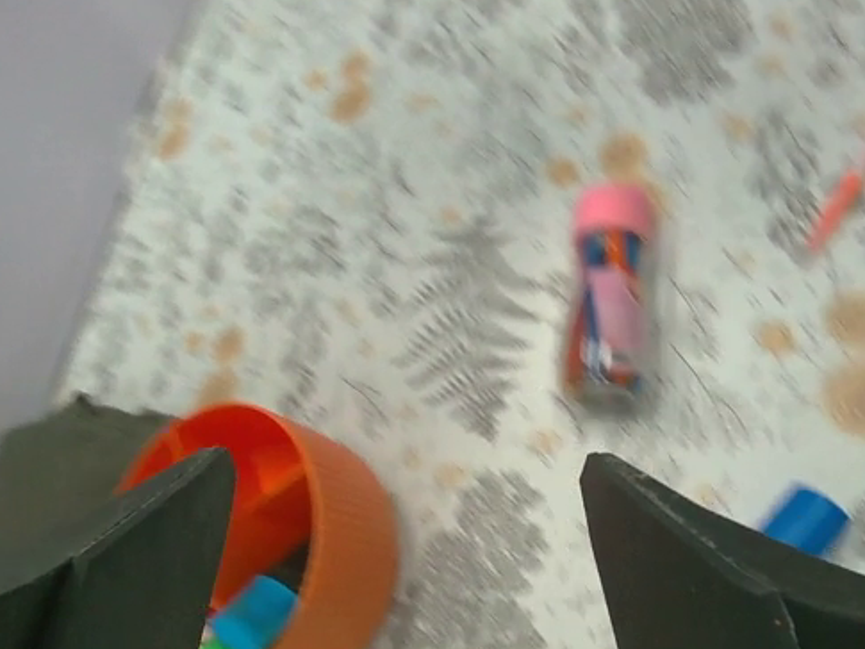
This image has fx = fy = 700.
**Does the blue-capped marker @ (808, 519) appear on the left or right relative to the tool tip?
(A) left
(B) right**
B

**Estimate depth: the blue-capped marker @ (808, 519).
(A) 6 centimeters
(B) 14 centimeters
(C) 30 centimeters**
C

